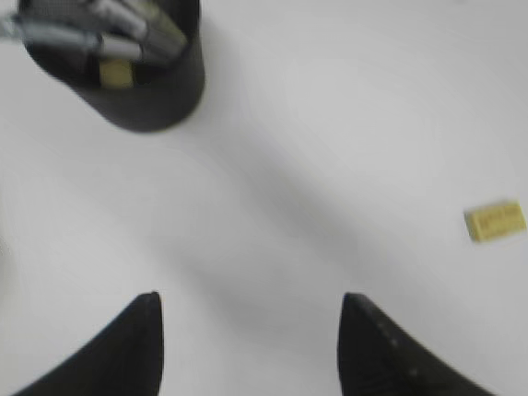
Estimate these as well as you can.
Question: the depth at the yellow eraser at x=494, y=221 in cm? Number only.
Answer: 29.2

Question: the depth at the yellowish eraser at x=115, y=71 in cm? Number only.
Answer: 27.0

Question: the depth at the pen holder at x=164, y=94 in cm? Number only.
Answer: 24.0

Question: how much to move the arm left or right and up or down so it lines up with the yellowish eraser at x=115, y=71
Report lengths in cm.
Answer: left: 7.7, up: 5.3

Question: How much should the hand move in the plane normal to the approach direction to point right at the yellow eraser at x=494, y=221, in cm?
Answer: right: 15.9, down: 3.9

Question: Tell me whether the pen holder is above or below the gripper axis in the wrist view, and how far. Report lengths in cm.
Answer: up: 4.4

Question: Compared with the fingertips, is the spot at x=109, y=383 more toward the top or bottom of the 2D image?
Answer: bottom

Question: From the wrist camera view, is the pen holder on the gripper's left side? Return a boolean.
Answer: true

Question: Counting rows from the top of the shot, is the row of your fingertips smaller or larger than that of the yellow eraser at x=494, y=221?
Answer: larger

